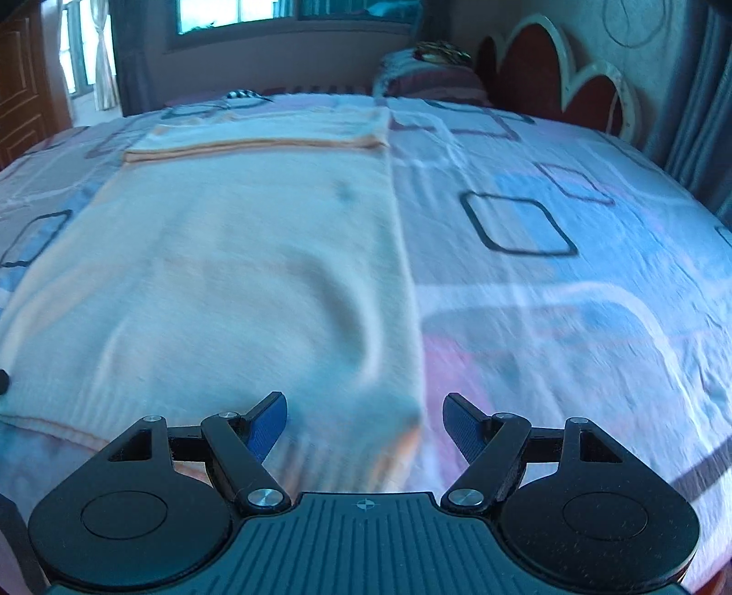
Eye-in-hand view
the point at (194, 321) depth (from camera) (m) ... 0.193
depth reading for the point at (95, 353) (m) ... 0.167
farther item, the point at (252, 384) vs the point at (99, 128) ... point at (99, 128)
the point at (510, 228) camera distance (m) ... 0.294
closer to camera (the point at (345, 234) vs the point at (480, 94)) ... point at (345, 234)
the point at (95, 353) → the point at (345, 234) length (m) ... 0.202
